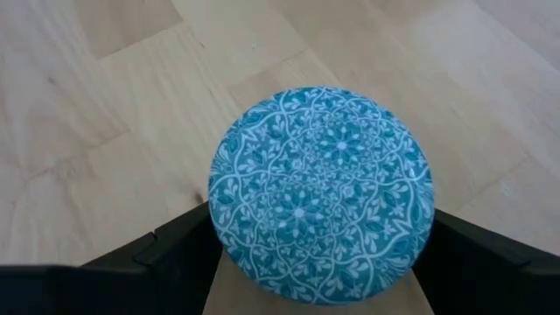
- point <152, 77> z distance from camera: 5.2 inches
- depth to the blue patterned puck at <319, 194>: 2.8 inches
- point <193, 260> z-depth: 3.1 inches
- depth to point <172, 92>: 5.1 inches
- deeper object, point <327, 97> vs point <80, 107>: point <80, 107>
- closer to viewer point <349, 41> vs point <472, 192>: point <472, 192>
